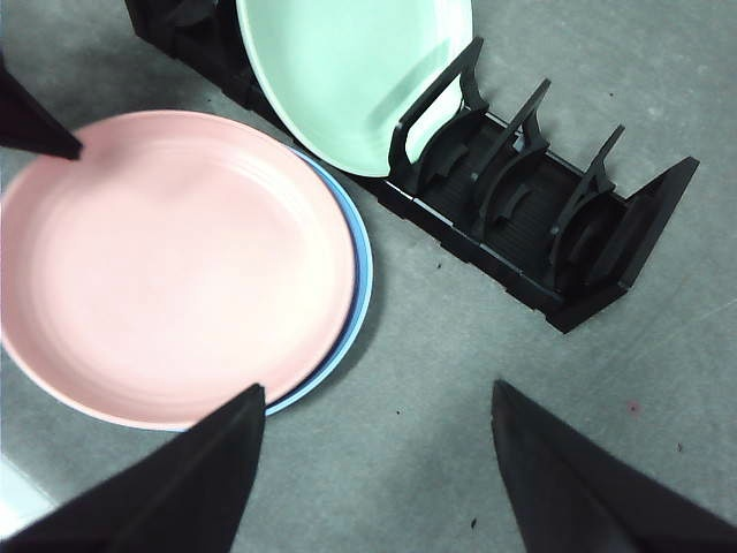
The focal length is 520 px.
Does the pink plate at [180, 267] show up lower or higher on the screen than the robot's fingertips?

higher

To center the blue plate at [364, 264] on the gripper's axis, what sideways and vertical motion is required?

0.9 centimeters left and 4.2 centimeters down

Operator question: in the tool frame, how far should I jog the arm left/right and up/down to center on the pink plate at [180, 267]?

12.7 centimeters left and 4.5 centimeters down

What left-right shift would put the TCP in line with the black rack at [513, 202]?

9.9 centimeters right

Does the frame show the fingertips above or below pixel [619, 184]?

below

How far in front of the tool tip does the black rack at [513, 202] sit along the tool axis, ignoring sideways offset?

26.9 centimeters

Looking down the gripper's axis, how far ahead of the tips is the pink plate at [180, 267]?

20.9 centimeters

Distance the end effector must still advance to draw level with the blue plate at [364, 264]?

20.9 centimeters

